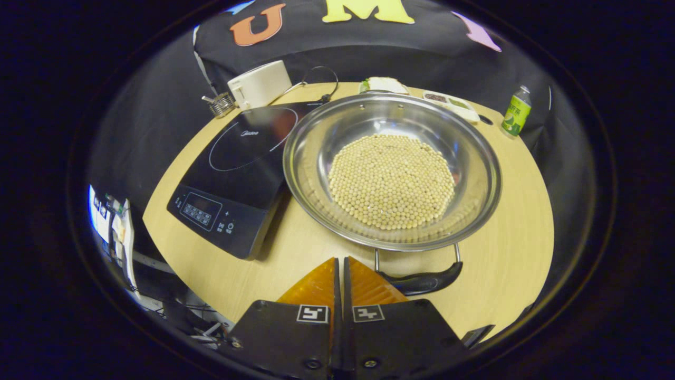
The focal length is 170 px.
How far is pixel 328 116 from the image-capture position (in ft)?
0.827

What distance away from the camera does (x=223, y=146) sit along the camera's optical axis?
271 millimetres

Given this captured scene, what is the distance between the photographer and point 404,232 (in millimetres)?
178

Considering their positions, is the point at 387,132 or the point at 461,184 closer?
the point at 461,184

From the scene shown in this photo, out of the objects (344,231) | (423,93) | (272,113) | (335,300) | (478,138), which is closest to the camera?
(335,300)

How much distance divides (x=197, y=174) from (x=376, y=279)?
0.341 meters

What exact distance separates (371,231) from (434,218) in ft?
0.277

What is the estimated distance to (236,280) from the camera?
18.0 centimetres

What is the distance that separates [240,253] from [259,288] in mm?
71

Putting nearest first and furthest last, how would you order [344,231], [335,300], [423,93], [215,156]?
1. [335,300]
2. [344,231]
3. [215,156]
4. [423,93]

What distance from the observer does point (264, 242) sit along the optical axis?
0.212m

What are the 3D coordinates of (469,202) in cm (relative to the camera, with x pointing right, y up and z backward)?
(16.2, -1.2, -16.6)

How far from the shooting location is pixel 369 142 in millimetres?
269

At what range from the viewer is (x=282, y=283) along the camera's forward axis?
0.179 m

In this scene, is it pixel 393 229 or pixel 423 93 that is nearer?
pixel 393 229

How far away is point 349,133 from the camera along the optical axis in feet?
0.895

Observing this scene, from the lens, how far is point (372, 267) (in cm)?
17.9

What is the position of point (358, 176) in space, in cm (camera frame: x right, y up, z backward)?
(2.7, 2.9, -23.6)

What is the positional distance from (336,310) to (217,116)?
0.752 metres

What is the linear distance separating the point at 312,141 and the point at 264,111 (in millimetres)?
211

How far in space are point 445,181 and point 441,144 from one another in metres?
0.081

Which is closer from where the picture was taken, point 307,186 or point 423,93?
point 307,186

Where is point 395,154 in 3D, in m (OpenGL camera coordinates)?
(0.089, 0.071, -0.250)
